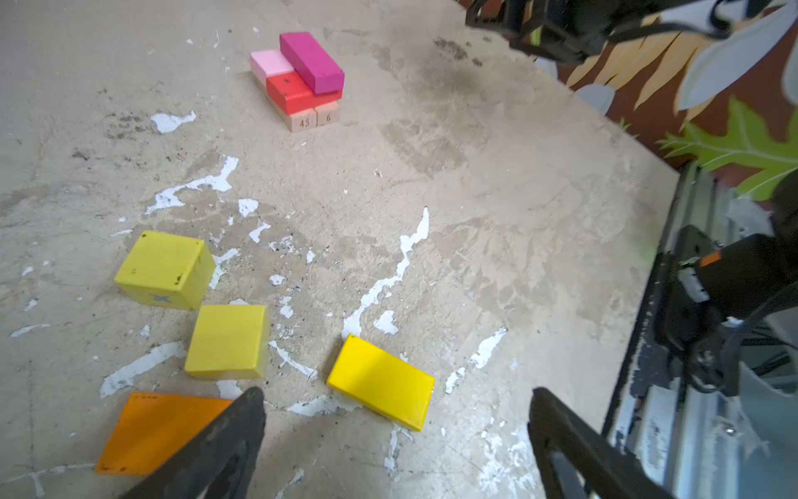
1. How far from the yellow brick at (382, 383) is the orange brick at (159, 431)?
104 millimetres
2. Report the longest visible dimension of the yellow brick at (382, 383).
58 millimetres
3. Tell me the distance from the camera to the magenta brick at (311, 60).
240 millimetres
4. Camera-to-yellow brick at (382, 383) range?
159 millimetres
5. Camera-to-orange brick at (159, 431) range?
123 millimetres
